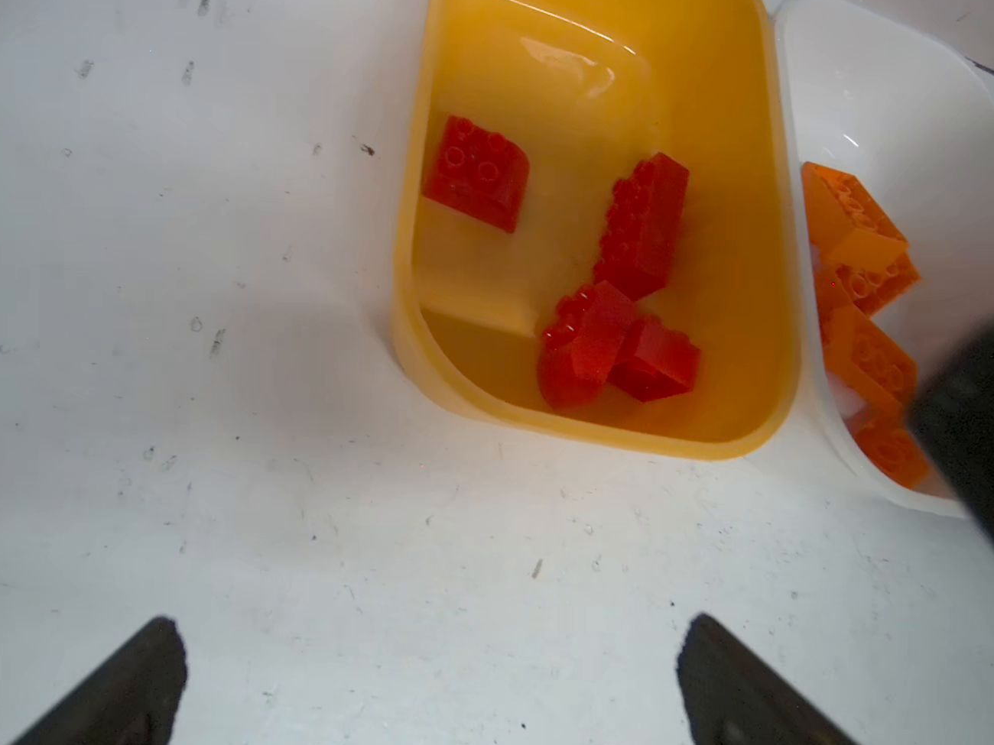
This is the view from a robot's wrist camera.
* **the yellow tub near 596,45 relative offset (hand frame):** 10.0 cm right; 9.9 cm up; 27.1 cm forward.
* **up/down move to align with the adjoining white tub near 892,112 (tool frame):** 6.6 cm up.
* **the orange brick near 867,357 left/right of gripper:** Right.
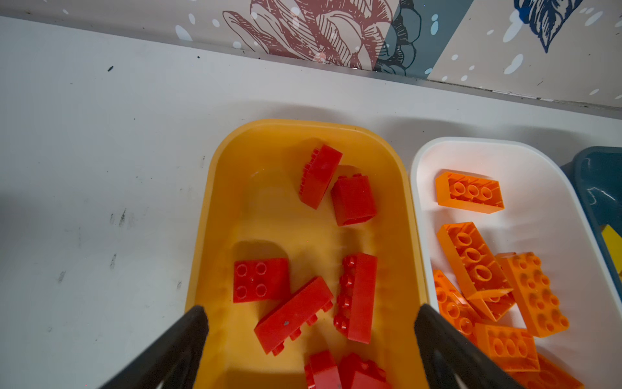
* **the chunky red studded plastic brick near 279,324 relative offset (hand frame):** 2.2 cm left; 7.4 cm down; 4.5 cm forward.
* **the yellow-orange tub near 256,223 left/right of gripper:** Left.
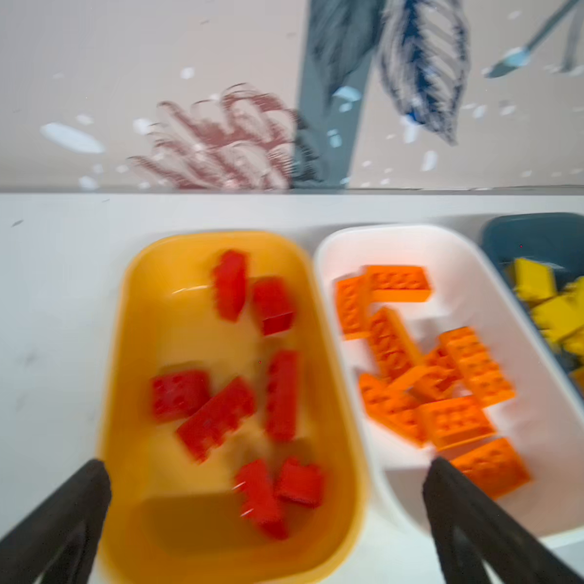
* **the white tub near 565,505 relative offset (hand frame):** 20.2 cm right; 13.3 cm down; 6.9 cm forward.
